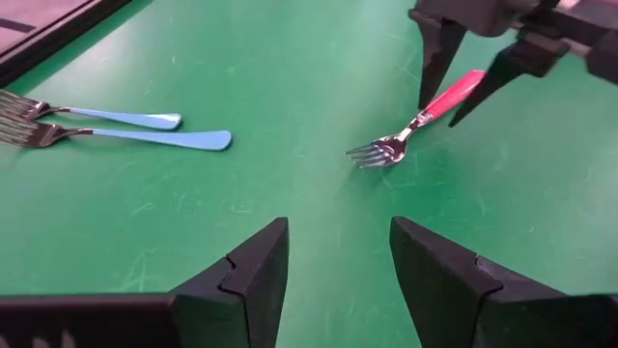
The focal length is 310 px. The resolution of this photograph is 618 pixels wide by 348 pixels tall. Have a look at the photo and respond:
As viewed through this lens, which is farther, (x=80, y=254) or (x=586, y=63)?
(x=80, y=254)

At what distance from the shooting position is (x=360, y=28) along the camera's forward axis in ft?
1.18

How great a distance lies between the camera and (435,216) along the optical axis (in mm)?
222

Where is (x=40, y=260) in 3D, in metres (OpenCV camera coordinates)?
(-0.175, 0.053, 0.199)

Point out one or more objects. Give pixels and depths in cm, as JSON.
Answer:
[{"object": "pink-red-handled fork", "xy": [426, 114], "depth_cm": 26.3}]

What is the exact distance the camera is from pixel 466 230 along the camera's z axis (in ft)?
0.71

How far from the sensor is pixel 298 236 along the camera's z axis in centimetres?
21.1

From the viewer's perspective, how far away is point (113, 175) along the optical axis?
23.8 centimetres

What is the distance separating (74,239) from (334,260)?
0.572 ft

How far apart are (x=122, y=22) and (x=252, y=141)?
0.822 feet

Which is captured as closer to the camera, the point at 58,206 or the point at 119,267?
the point at 119,267

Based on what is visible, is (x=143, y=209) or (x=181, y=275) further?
(x=143, y=209)

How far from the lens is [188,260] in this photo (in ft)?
0.66

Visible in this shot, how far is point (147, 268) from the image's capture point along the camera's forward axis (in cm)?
19.7

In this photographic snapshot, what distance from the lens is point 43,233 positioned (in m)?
0.21

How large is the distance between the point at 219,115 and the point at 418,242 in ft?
0.76

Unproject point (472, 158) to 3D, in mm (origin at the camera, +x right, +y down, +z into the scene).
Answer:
(131, -16, 253)

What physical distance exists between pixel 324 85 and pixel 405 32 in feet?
0.44
